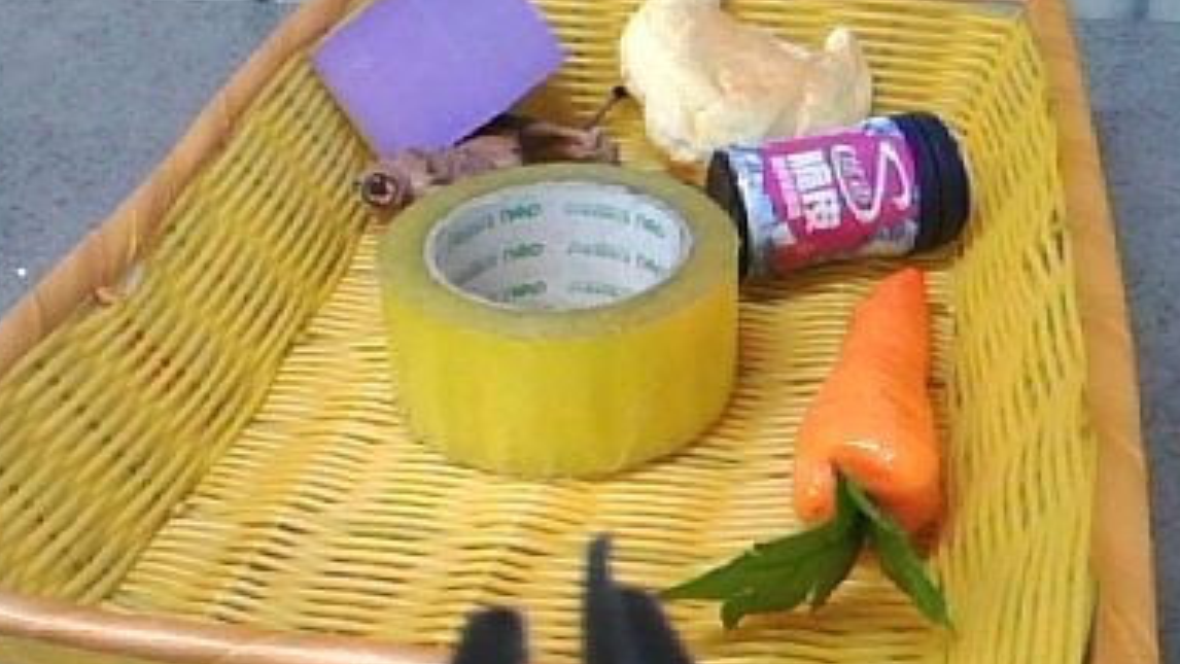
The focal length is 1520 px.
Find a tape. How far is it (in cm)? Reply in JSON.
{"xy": [554, 319], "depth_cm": 42.8}
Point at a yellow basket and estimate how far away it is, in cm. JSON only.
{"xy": [180, 396], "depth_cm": 46.2}
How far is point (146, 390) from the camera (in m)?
0.45
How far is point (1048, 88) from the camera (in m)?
0.52
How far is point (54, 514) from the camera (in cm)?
40.1
